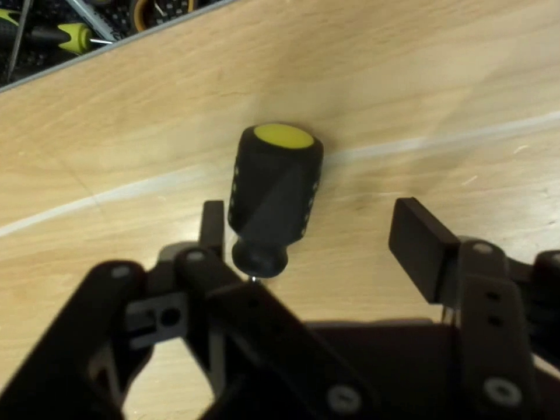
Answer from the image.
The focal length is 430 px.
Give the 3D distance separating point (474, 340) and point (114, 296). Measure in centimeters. It comes to 7.6 centimetres.
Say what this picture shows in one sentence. The picture shows an open black gripper over a black and yellow screwdriver on a pale wooden surface, with part of a tool container in the corner.
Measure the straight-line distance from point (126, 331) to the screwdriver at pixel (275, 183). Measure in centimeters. That's roughly 7.2 centimetres.
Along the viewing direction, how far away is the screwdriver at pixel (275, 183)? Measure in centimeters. Estimated at 15.0 centimetres.
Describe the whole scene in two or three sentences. A short, stubby screwdriver with a black handle and a yellow end cap lies on a light wooden surface. The black fingers of a gripper reach in from the bottom of the view, open on either side of it. In the top left corner, part of a container holding other tools can be seen.
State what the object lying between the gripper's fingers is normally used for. It is used for tightening or loosening screws.
